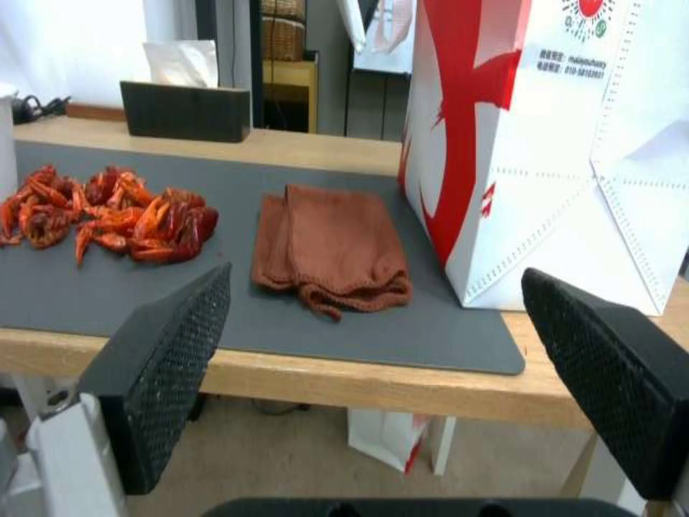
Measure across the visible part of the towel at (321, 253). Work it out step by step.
Actual size ≈ 14.7 cm
Edge pixels: (255, 246), (405, 262)
Size in the image = √((405 - 255)² + (262 - 246)²) = 151 px
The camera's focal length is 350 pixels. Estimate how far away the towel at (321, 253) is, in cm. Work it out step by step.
Distance = focal length · actual size / size in the image = 350 · 14.7 / 151 = 34.1 cm
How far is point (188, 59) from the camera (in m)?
0.686
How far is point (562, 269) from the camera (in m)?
0.292
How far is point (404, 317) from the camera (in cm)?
29.6
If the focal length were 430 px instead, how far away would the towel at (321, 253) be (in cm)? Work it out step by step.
Distance = focal length · actual size / size in the image = 430 · 14.7 / 151 = 41.9 cm
